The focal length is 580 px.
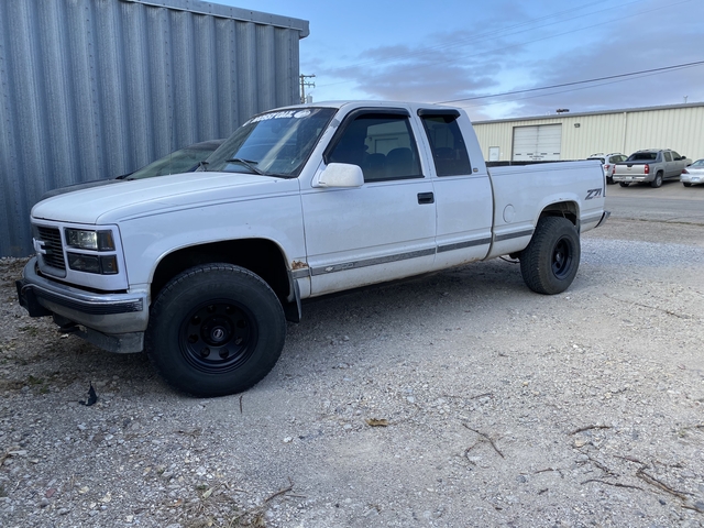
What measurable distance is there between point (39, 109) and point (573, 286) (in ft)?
24.3

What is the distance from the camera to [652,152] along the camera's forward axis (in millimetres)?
27938

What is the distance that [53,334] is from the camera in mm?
5160

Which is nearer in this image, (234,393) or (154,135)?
(234,393)

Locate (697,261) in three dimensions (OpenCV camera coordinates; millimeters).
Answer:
(4871, -39, 8234)

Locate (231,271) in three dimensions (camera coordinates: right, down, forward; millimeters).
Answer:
(-774, 46, 3760)

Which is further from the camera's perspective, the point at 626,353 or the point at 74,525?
the point at 626,353

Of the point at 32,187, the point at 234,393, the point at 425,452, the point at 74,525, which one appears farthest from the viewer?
the point at 32,187

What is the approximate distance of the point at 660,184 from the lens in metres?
27.7

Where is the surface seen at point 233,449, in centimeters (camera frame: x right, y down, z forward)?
(-64, 101, 319)

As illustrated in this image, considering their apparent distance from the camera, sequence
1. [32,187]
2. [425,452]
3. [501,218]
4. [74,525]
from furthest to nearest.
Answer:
1. [32,187]
2. [501,218]
3. [425,452]
4. [74,525]

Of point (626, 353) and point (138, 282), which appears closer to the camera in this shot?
point (138, 282)

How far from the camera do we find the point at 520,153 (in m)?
41.5

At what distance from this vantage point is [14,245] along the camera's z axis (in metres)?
8.20

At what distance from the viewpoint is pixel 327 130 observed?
14.3 ft

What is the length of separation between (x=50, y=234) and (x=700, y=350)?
4851mm

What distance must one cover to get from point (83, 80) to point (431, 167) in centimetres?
590

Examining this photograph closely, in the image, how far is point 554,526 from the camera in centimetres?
252

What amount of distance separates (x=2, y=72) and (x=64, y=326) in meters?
5.61

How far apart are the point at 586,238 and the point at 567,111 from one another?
33.5 metres

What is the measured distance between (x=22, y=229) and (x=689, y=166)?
91.9 ft

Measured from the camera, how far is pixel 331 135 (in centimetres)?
434

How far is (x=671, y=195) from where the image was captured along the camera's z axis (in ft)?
77.4
